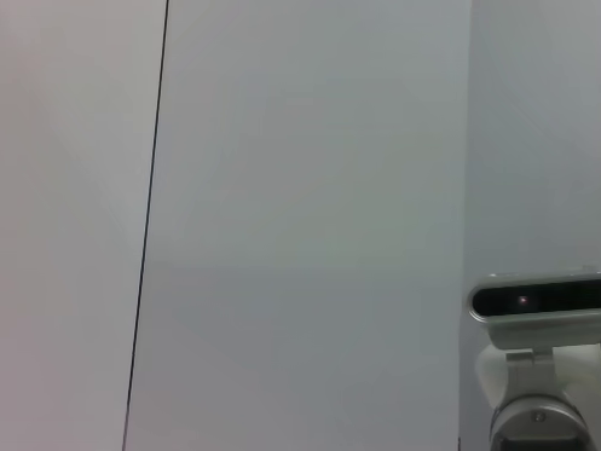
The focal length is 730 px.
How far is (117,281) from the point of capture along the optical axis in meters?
0.763

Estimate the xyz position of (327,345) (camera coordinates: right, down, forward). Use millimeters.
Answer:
(27, 123, 754)

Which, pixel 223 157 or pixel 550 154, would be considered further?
pixel 550 154

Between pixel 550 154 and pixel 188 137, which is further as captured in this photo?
pixel 550 154

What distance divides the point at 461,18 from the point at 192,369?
1.524 feet

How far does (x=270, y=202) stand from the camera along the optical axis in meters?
0.782

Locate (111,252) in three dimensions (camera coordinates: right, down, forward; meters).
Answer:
(-0.191, 0.027, 0.755)

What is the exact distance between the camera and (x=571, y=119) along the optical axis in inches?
52.69

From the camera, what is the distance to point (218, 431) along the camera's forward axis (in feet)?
2.490

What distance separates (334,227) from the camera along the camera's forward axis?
0.767 meters

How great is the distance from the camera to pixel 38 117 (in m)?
0.657

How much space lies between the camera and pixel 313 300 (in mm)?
762

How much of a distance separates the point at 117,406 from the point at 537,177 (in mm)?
876

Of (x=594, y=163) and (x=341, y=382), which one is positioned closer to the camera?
(x=341, y=382)

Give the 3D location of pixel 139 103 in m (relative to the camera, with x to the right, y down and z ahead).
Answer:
(-0.172, -0.131, 0.795)

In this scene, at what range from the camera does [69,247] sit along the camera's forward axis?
699 millimetres

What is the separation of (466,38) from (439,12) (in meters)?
0.041

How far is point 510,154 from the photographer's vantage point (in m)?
1.346

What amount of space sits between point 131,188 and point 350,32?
0.945 feet

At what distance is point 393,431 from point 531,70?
891 mm

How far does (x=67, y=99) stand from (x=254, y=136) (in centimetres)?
19.6
